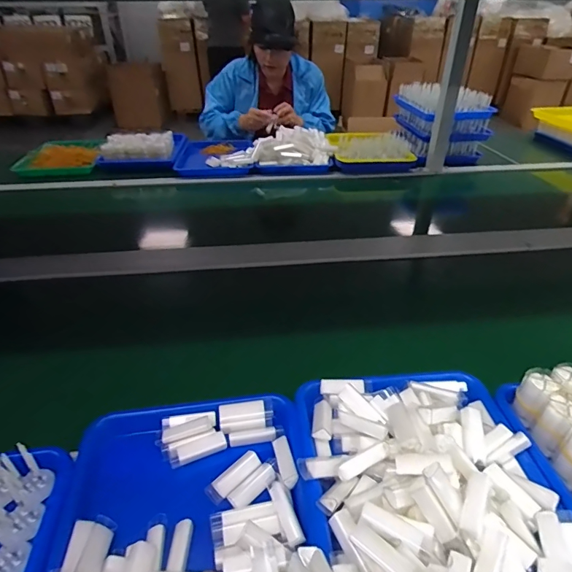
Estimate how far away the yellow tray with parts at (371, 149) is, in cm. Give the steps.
Endpoints: (331, 145), (408, 145)
Physical size ≈ 24.5 cm
Apparent size = 408 - 331 = 77 px
Focal length ≈ 410 px
Distance from the camera = focal length * physical size / apparent size = 410 * 24.5 / 77 = 130.5 cm
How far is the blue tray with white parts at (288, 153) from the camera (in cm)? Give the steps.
Endpoints: (252, 153), (332, 153)
Physical size ≈ 26.0 cm
Apparent size = 332 - 252 = 80 px
Distance from the camera = focal length * physical size / apparent size = 410 * 26.0 / 80 = 133.2 cm
